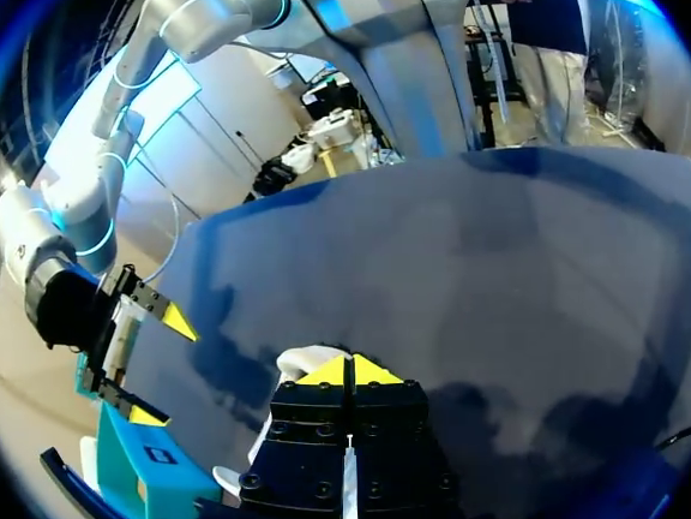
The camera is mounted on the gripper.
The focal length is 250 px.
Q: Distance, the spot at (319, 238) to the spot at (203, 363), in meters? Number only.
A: 0.339
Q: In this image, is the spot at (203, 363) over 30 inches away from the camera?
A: no
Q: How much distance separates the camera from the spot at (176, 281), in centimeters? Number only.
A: 66.3
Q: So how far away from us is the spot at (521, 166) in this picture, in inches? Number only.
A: 12.9
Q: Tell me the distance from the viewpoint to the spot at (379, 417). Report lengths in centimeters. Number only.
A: 7.1
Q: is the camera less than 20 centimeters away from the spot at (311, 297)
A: no
